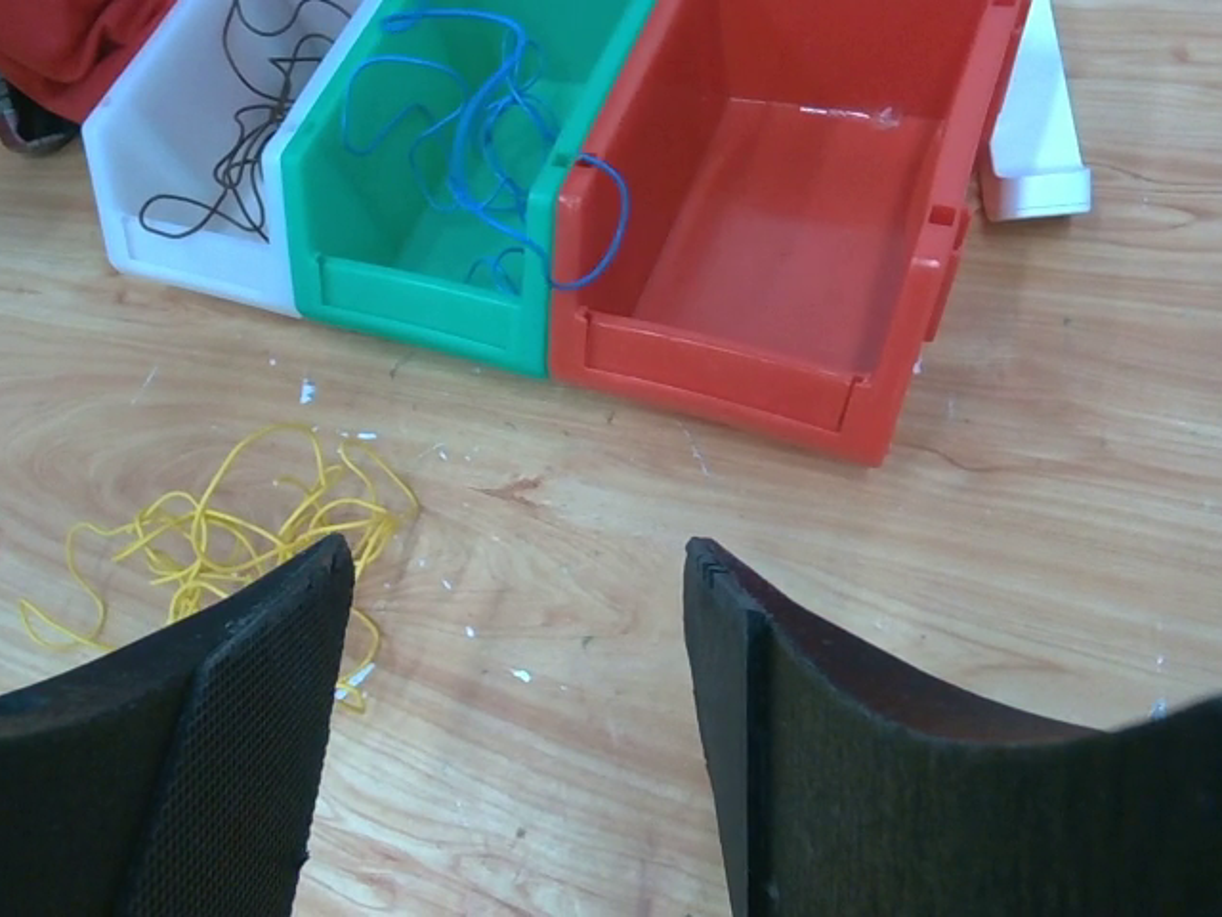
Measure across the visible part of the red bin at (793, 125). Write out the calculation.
Actual span: about 12.3 cm
Edges: (590, 134), (964, 237)
Span in the image = sqrt((964 - 590)^2 + (237 - 134)^2) = 388 px
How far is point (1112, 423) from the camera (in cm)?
27.1
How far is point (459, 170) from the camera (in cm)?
39.6
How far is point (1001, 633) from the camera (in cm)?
25.3
